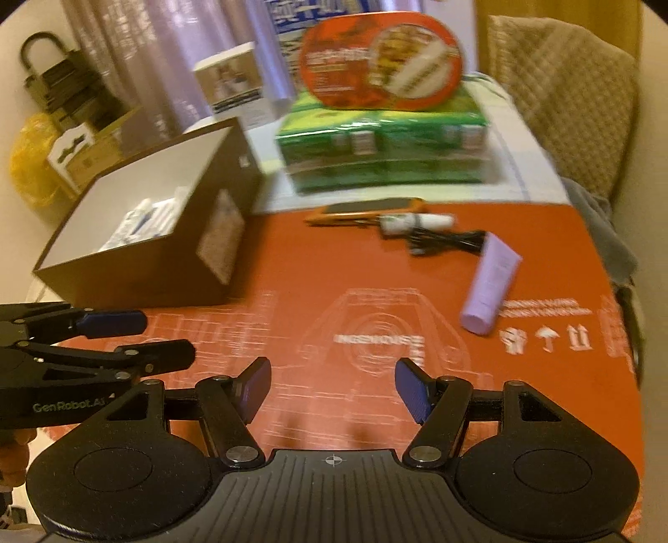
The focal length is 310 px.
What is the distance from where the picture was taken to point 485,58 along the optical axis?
1.651 feet

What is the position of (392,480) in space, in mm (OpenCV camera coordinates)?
(11, 36, 50)

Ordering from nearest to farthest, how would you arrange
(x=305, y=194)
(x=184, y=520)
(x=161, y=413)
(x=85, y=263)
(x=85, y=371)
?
(x=184, y=520) → (x=161, y=413) → (x=85, y=371) → (x=85, y=263) → (x=305, y=194)

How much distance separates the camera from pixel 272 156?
20.26 inches

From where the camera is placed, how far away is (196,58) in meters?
1.21

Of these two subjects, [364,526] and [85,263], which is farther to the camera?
[85,263]

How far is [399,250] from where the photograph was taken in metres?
0.34

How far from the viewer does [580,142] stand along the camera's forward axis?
21.08 inches

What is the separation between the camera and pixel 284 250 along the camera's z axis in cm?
37.7

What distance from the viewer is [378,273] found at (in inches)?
12.85

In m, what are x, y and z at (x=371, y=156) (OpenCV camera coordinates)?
(0.048, -0.164, 0.360)

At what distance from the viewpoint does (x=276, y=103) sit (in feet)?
1.98

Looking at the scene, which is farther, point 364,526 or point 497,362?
point 497,362

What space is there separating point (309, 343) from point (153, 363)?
0.17 meters

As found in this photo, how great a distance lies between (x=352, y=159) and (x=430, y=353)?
250 mm

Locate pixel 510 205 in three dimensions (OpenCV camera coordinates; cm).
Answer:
(22.4, -10.5, 33.8)

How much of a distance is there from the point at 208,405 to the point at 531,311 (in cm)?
29.0

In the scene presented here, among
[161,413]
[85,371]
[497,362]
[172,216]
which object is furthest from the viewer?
[172,216]

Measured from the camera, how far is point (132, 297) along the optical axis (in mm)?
352

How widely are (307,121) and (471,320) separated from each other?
312 millimetres

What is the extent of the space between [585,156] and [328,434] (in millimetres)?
864

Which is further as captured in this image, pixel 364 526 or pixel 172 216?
pixel 172 216

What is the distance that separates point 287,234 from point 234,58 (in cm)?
41.2
